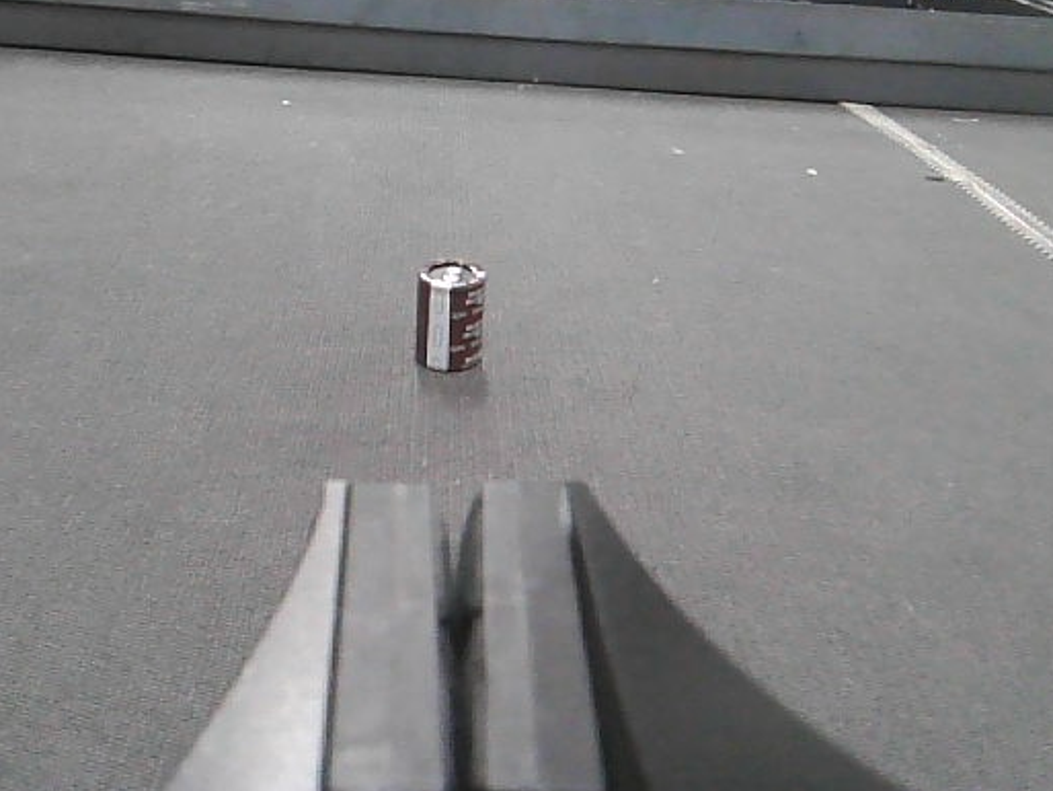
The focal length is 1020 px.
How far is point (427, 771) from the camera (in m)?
0.07
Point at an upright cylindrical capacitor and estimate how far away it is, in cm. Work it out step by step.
Pixel: (450, 319)
Edges: (450, 261), (450, 370)
Apparent size = 370 - 261 = 109 px
Real size: about 4.7 cm
Distance = focal length * real size / apparent size = 1020 * 4.7 / 109 = 44.0 cm
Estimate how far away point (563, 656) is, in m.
0.09
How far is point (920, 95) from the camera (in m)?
0.90
